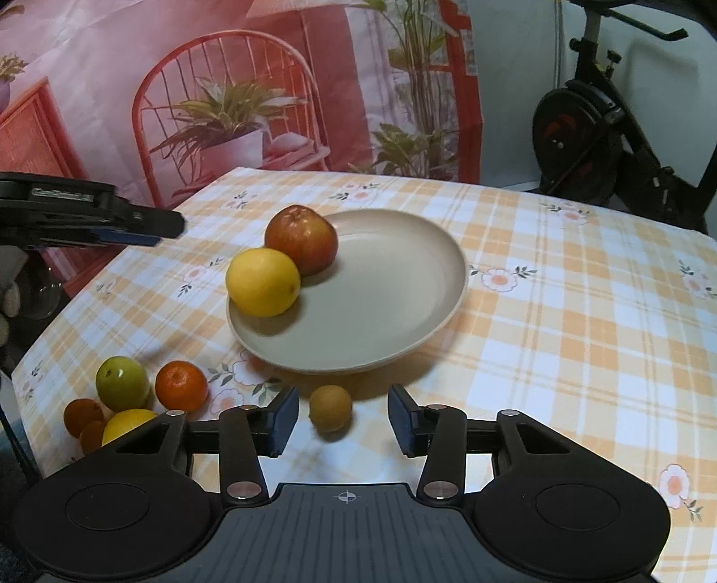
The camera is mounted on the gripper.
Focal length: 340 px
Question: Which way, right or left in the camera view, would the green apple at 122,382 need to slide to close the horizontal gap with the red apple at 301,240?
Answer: right

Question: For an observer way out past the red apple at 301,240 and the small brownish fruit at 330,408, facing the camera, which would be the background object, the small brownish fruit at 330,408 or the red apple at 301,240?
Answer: the small brownish fruit

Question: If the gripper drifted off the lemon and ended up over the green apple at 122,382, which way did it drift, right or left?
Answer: left

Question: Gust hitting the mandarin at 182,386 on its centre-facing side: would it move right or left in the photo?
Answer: left

